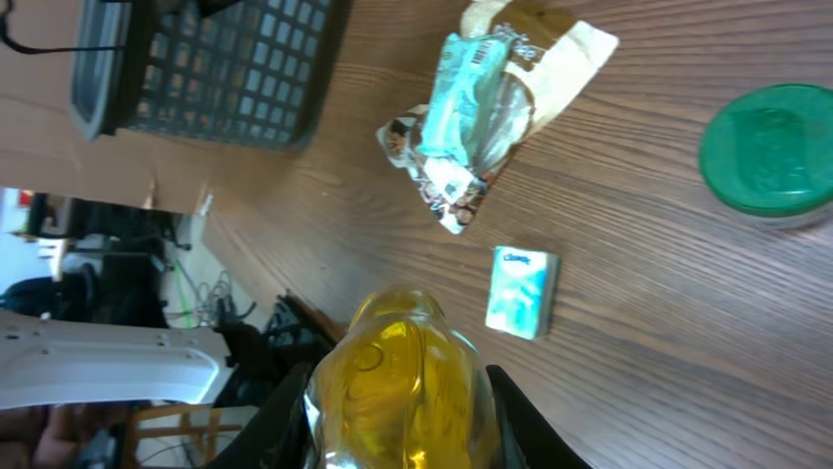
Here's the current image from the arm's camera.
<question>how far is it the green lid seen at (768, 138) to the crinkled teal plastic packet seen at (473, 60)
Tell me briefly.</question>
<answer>Close to 238 mm.</answer>
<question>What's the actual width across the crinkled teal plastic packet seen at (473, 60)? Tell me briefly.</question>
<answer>I'd say 59 mm.</answer>
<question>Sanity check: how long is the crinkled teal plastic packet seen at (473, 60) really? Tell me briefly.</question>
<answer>I'd guess 113 mm.</answer>
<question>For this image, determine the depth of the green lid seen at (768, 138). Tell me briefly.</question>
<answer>About 212 mm from the camera.</answer>
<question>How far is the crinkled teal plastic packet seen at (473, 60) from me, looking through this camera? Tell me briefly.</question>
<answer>Roughly 383 mm.</answer>
